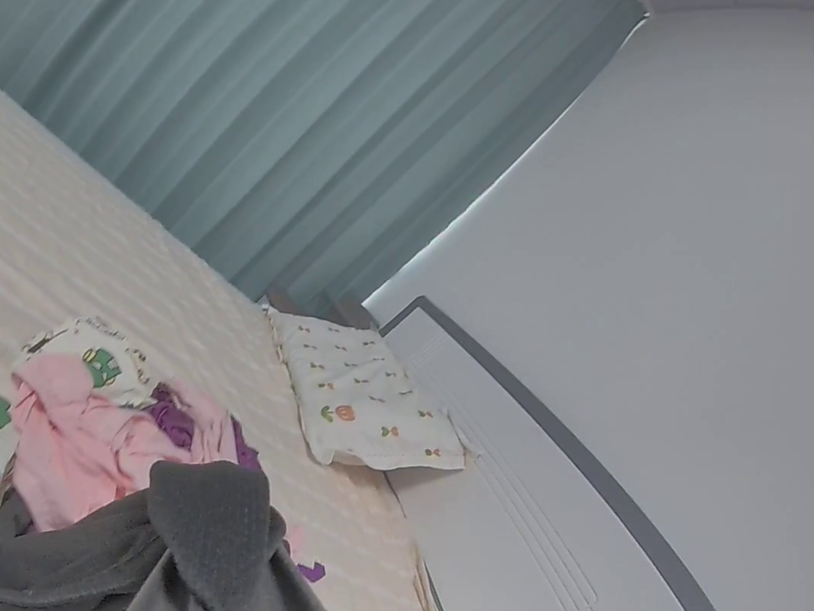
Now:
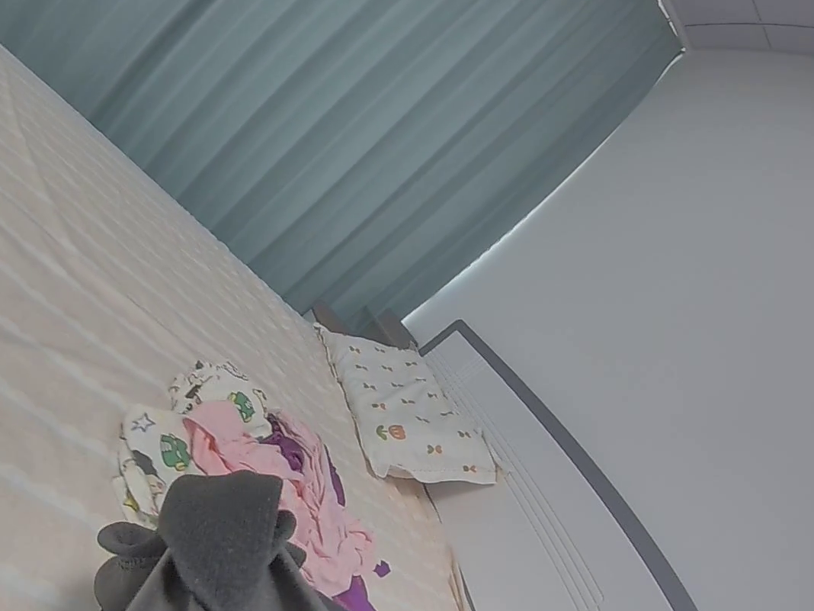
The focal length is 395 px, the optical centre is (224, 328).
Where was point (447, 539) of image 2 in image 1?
[412, 535]
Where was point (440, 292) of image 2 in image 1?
[402, 270]
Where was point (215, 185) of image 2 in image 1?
[156, 166]
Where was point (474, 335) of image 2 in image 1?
[438, 310]
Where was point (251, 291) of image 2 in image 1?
[182, 267]
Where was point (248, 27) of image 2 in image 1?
[184, 0]
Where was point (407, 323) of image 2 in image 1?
[368, 304]
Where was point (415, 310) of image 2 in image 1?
[376, 291]
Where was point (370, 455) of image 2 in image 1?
[311, 439]
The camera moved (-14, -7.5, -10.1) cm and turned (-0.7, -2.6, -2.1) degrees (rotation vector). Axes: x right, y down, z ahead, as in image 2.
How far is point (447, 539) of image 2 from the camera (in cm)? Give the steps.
In image 1: (412, 535)
Lens distortion: too large to triangulate
Depth ~ 90.3 cm
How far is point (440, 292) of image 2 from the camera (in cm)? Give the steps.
In image 1: (402, 270)
Lens distortion: too large to triangulate
Depth ~ 170.4 cm
